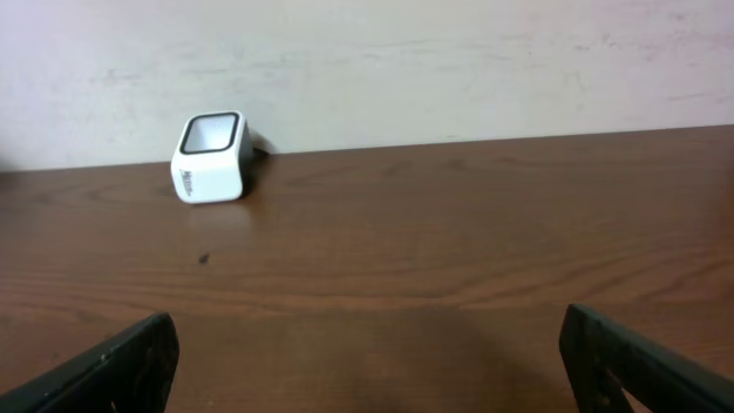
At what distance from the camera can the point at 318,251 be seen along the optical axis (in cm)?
39.4

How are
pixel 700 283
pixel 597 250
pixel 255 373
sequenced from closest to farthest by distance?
pixel 255 373
pixel 700 283
pixel 597 250

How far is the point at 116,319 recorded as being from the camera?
0.334 m

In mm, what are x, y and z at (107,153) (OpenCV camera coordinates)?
(-442, -91, 637)

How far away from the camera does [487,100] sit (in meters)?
0.570

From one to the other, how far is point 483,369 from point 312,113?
0.446 metres

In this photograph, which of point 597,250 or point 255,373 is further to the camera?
point 597,250

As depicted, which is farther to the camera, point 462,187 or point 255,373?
point 462,187

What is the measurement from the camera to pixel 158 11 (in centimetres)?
51.9

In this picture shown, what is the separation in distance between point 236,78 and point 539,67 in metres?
0.444

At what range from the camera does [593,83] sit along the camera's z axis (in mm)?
554

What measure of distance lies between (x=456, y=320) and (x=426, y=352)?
0.039 metres

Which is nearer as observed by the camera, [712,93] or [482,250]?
[482,250]

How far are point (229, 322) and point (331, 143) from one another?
0.360m

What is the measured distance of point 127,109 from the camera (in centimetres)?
59.5

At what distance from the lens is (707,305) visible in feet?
0.975

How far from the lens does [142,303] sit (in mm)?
349

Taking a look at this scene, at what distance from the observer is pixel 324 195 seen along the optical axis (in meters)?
0.496

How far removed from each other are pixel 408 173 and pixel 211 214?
0.265m

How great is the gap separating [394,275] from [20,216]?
530 mm

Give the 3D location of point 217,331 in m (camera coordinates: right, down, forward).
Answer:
(-0.124, 0.103, 0.313)

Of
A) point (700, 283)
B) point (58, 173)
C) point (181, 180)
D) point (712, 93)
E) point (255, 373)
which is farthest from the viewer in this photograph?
point (58, 173)

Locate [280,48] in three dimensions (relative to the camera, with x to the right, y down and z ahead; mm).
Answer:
(-123, -226, 541)
